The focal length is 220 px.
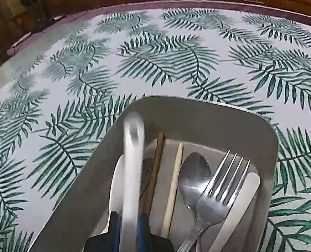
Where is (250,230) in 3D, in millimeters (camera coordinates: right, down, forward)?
(75, 74, 141)

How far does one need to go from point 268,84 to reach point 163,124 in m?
0.165

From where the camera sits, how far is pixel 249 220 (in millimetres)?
148

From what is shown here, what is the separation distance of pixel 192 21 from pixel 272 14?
608mm

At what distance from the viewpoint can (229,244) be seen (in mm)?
138

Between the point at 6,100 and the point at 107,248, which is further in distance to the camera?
the point at 6,100

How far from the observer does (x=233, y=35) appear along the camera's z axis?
1.266ft

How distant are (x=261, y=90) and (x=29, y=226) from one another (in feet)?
1.013

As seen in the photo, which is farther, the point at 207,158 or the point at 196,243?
the point at 207,158

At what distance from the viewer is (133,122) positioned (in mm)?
155

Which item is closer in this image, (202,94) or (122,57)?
(202,94)

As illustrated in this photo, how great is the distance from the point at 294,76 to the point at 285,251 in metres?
0.244

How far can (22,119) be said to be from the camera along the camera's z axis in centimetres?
31.7

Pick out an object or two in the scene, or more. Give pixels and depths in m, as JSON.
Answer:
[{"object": "white ladle", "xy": [132, 175], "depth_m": 0.136}, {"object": "pale chopstick", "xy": [173, 189], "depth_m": 0.175}, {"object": "metal tray", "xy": [267, 138], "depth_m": 0.148}]

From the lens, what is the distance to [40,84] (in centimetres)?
39.5

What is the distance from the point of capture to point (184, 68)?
0.317 meters

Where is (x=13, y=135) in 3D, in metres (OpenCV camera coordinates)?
(-0.217, 0.007, 0.290)

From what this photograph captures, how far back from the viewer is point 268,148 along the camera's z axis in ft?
0.486
